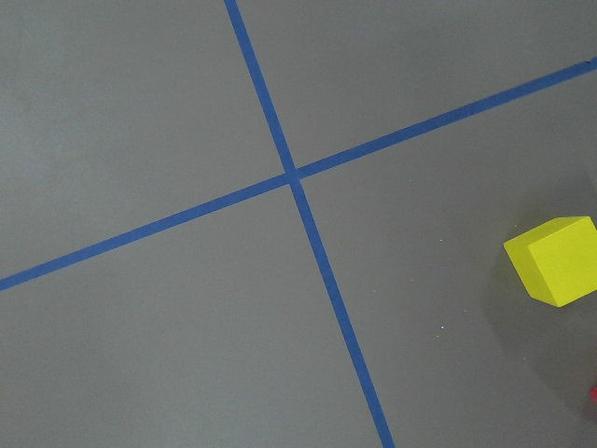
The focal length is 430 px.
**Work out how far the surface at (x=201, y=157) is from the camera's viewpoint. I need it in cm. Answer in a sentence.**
The estimated depth of the surface at (x=201, y=157) from the camera is 38.9 centimetres.

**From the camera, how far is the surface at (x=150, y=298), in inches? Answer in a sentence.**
In this image, the depth of the surface at (x=150, y=298) is roughly 15.3 inches.

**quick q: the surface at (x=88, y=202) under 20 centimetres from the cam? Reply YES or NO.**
NO.

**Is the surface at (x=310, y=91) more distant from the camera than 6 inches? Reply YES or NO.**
YES.

